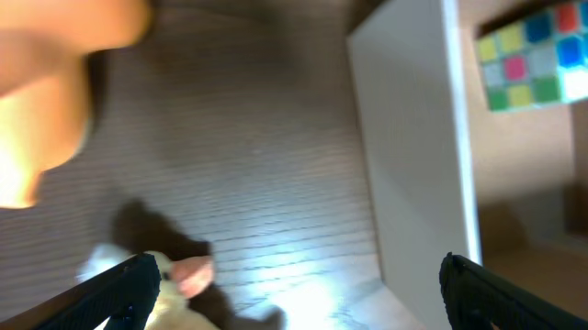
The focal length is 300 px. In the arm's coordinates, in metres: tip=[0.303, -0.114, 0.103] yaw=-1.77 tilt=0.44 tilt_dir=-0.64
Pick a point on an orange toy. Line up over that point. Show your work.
Orange toy: at (53, 30)
Where the gripper would land: (262, 203)
Gap right in the picture ≈ -0.094 m
Gap up in the picture ≈ 0.088 m
Picture right, in the arm's axes = (cos(yaw), sin(yaw)) = (cos(-1.77), sin(-1.77)) = (-0.198, -0.980)
Picture up, in the arm's axes = (-sin(yaw), cos(yaw)) = (0.980, -0.198)
Move = gap right × picture right + gap up × picture up = -0.094 × (-0.198, -0.980) + 0.088 × (0.980, -0.198) = (0.105, 0.075) m
Goal = tip + move = (0.303, -0.114) + (0.105, 0.075) = (0.408, -0.039) m
Length of the move = √(0.105² + 0.075²) = 0.129 m
Lined up to begin with (within 0.02 m)? 0.129 ≥ 0.02, so no
